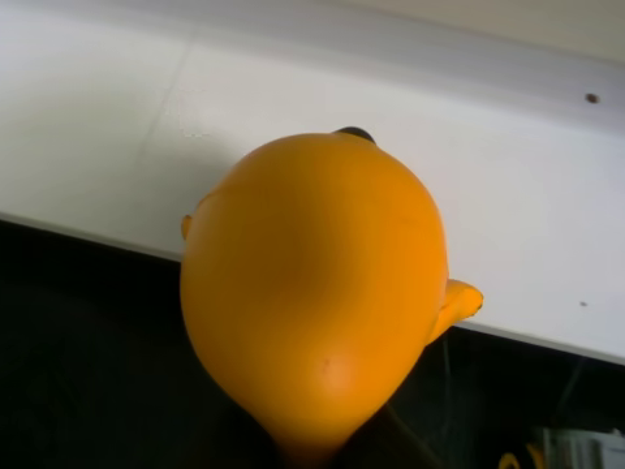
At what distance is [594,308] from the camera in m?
0.209

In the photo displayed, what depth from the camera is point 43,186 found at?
0.208 m

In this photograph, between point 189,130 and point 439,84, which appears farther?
point 439,84

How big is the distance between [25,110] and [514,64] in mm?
294

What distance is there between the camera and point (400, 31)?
275mm

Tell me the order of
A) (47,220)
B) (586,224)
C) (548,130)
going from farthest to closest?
(548,130) > (586,224) > (47,220)

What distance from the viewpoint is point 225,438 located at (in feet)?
0.206

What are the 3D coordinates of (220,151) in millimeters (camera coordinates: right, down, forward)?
(-50, -45, 226)

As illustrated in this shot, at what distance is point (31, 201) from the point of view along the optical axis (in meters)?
0.204

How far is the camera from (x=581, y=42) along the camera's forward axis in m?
0.271

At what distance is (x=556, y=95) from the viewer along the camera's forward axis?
0.868 feet

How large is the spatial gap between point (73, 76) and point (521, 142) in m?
0.262

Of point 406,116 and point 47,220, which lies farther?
point 406,116

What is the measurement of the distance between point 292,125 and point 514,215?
0.419ft

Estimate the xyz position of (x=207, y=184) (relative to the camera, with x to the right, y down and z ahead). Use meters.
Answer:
(-0.055, -0.026, 0.217)

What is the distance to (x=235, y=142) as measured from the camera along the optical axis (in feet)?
0.750

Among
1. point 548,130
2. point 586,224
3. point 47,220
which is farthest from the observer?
point 548,130

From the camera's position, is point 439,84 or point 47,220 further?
point 439,84

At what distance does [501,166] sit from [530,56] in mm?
90

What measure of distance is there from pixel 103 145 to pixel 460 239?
194 mm

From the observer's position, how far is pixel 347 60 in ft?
0.856

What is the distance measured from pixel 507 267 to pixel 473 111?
0.097 meters

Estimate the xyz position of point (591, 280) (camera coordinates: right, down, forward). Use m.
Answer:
(0.137, 0.023, 0.215)
